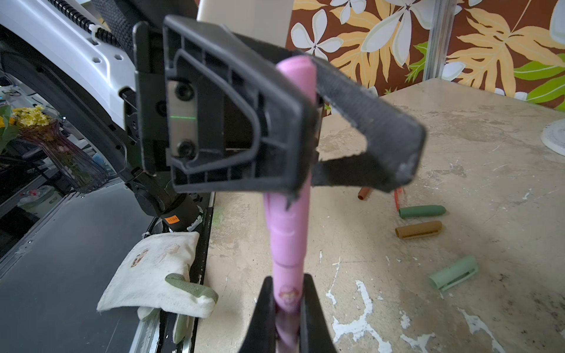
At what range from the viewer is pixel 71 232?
1.708 ft

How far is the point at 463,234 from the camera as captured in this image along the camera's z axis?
0.260m

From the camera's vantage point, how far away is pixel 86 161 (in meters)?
0.670

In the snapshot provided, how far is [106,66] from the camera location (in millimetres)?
188

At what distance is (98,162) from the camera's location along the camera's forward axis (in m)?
0.704

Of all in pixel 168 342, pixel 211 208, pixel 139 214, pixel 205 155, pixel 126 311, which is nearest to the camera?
pixel 205 155

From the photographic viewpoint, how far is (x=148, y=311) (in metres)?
0.275

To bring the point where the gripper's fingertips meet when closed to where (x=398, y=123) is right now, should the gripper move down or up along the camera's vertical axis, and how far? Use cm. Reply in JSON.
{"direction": "up", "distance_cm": 6.4}

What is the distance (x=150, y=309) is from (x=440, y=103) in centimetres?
71.2

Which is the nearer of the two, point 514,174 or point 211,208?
point 514,174

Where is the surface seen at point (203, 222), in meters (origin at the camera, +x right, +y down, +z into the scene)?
(-0.161, 0.089, 0.408)

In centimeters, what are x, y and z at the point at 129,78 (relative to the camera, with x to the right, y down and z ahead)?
(-14.9, -8.9, 19.4)

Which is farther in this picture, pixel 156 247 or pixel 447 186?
pixel 156 247

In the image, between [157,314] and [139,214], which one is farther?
[139,214]

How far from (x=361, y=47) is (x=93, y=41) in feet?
1.987

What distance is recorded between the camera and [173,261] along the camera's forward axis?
29.3cm

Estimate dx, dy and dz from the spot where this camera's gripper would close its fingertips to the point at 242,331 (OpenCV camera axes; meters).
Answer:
(-0.050, 0.132, 0.155)

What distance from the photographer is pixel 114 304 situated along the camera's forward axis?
28.4 cm

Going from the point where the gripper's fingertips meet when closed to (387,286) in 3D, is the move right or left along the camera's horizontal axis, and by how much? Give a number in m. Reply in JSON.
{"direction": "right", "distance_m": 0.129}

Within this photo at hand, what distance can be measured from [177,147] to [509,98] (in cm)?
67.3

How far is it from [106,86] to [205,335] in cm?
29.0

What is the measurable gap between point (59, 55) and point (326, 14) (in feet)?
1.772

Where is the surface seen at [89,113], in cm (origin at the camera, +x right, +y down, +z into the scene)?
(-25.9, -7.9, 26.6)

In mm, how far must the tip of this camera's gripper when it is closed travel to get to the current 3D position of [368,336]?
186

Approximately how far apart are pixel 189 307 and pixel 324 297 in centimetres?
16.4

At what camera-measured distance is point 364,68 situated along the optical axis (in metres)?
0.606

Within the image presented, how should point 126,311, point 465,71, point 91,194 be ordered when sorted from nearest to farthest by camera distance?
point 126,311, point 465,71, point 91,194
